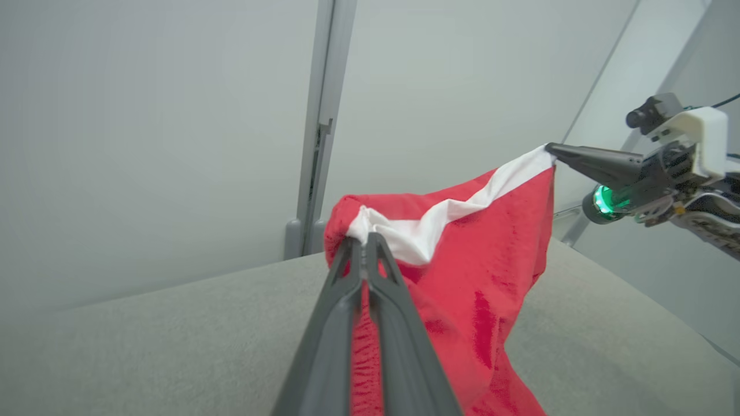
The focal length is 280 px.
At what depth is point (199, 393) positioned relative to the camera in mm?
244

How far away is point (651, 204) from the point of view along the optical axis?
23.1 centimetres

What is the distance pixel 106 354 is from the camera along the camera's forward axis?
254mm

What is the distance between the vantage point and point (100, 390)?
228 millimetres

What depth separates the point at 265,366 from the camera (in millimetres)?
276

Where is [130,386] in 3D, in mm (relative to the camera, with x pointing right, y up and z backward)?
(-211, -145, -236)

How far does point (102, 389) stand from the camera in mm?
229

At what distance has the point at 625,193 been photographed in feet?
0.79

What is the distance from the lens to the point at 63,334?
0.850 ft

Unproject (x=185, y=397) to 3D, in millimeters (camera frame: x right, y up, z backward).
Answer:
(-162, -154, -238)

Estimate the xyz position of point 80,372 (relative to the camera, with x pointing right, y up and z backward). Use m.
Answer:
(-0.260, -0.135, -0.235)

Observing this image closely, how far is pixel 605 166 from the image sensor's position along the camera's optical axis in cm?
23.1

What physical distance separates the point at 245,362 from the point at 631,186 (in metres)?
0.39
